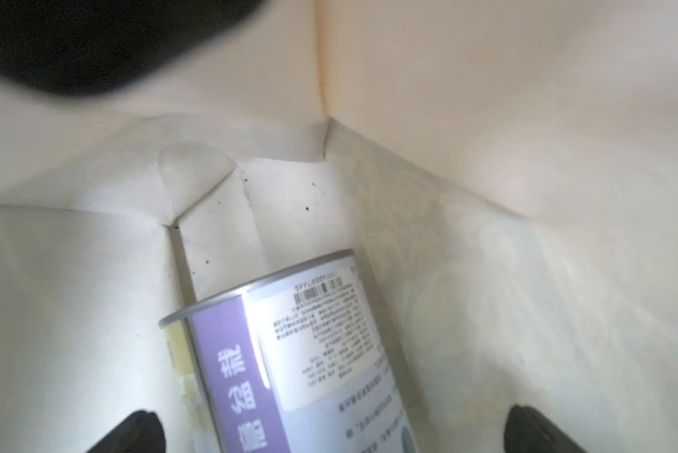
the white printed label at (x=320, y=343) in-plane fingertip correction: 0.5 cm left / 1.3 cm up
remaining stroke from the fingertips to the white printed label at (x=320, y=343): 1.4 cm
